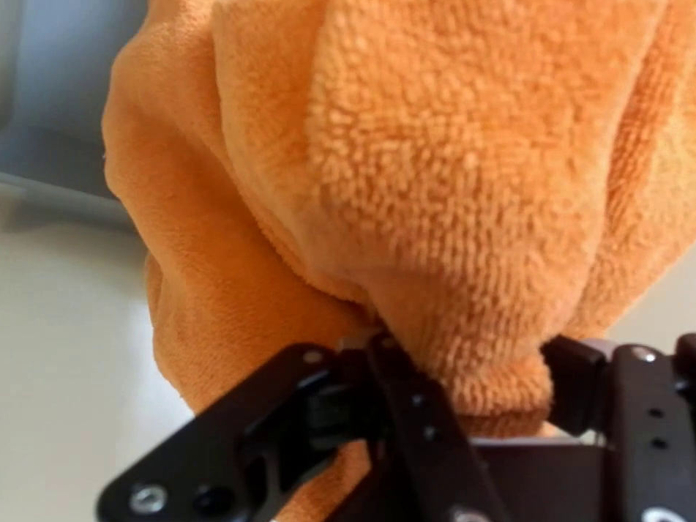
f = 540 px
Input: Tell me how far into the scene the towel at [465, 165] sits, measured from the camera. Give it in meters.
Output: Approx. 0.089 m
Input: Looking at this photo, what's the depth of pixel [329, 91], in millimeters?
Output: Approx. 92 mm
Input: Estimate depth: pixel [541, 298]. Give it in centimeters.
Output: Approx. 9.8 cm
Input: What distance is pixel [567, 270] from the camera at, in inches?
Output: Approx. 3.8 in
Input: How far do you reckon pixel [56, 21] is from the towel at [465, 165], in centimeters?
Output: Approx. 71.3 cm
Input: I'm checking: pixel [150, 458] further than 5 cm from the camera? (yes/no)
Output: Yes
